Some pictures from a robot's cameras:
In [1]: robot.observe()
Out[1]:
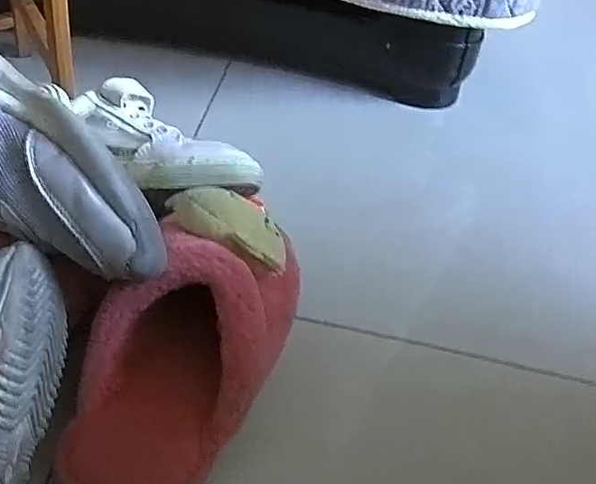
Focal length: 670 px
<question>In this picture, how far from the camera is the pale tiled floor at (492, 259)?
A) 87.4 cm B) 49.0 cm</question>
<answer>B</answer>
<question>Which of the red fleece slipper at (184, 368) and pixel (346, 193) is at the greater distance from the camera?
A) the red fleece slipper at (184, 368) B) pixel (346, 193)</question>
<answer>B</answer>
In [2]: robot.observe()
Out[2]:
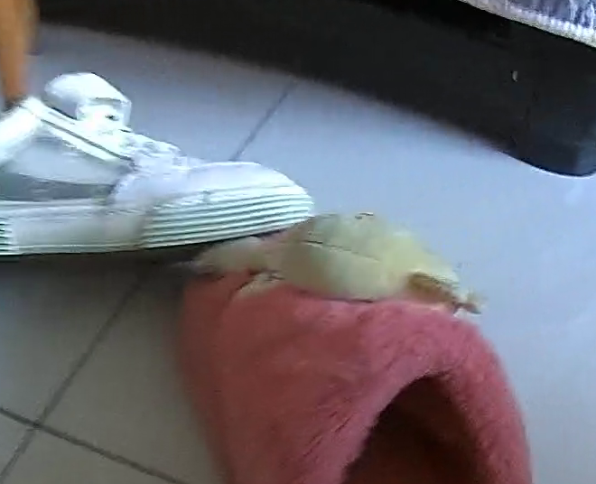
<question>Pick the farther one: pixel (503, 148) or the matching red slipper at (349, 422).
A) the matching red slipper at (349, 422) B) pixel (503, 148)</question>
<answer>B</answer>
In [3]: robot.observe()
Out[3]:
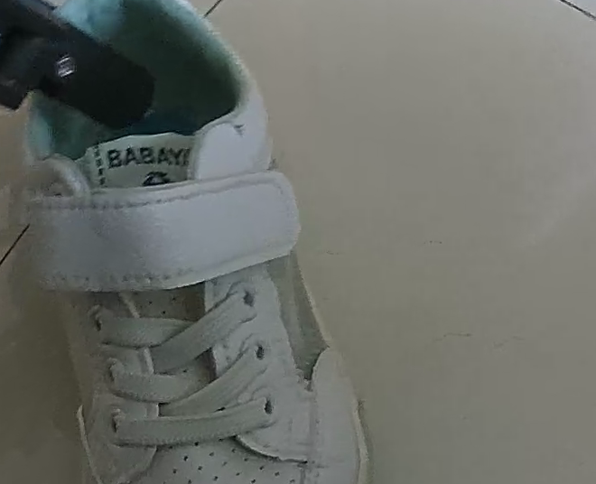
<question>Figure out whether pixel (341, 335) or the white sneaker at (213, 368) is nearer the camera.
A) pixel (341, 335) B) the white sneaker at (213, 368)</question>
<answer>B</answer>
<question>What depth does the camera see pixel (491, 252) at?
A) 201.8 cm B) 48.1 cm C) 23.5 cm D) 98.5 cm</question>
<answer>C</answer>
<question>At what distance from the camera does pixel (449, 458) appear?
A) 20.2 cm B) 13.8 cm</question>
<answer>A</answer>
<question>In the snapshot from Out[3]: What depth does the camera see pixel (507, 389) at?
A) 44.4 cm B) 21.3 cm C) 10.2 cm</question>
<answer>B</answer>
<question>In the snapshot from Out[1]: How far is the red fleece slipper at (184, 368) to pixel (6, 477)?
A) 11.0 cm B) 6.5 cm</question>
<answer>A</answer>
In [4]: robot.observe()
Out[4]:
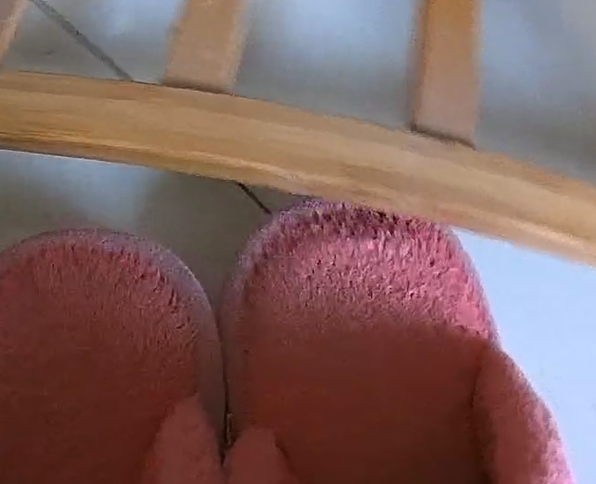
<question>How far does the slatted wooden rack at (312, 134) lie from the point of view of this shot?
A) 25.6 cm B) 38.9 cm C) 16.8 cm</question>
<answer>C</answer>
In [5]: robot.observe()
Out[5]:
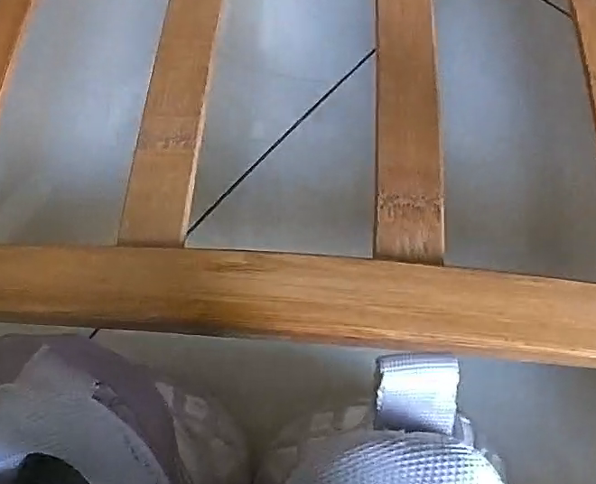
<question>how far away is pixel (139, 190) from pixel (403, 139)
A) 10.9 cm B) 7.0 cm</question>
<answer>B</answer>
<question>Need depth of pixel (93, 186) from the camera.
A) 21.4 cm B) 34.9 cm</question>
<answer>A</answer>
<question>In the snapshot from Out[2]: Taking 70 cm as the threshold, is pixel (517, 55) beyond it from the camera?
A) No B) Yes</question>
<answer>A</answer>
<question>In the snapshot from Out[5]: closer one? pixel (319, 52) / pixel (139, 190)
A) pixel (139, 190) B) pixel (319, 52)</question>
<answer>A</answer>
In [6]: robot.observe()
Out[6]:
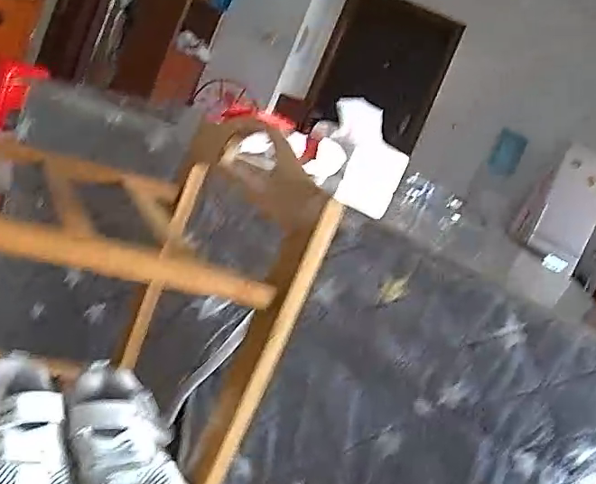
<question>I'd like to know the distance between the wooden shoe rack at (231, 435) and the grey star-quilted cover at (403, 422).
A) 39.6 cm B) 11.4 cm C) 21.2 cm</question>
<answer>C</answer>
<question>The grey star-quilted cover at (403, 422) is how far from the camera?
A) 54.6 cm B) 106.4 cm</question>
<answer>A</answer>
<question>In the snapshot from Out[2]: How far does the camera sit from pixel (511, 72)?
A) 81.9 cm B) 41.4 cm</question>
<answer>B</answer>
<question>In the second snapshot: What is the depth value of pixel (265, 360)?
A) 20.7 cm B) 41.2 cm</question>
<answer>A</answer>
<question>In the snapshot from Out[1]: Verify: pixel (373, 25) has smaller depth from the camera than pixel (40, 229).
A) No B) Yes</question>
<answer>A</answer>
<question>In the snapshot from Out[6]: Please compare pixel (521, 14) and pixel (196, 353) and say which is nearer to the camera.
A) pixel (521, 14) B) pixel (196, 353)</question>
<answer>B</answer>
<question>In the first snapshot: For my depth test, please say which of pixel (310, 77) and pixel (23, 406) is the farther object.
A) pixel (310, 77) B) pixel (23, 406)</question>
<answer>A</answer>
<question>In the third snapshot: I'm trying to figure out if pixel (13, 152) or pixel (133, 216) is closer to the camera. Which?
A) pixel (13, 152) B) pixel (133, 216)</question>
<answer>B</answer>
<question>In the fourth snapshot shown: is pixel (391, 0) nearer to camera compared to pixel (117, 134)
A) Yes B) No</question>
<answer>B</answer>
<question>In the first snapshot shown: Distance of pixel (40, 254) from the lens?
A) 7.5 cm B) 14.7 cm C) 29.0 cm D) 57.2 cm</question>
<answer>C</answer>
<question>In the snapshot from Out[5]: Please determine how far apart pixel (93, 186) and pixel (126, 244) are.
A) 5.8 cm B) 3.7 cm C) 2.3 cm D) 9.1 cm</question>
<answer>A</answer>
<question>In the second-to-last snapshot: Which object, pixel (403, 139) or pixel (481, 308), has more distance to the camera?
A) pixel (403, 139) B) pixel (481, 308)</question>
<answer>A</answer>
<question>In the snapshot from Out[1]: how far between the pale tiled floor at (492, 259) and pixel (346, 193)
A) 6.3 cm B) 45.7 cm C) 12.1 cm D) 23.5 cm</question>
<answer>C</answer>
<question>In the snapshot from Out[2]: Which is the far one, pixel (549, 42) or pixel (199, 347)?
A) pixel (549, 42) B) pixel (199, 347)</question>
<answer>A</answer>
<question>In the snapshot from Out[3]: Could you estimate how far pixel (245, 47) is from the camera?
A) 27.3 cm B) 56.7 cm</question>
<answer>A</answer>
